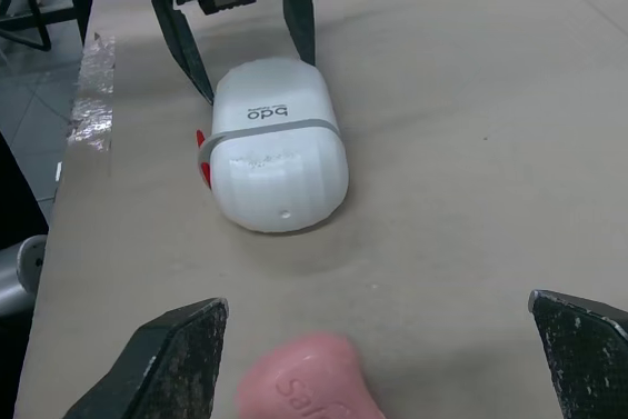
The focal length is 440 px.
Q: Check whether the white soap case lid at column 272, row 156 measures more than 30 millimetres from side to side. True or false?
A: true
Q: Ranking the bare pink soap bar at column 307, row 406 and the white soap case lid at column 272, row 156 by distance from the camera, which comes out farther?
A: the white soap case lid
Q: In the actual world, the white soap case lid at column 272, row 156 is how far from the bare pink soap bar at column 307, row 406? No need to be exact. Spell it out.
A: one hundred eleven millimetres
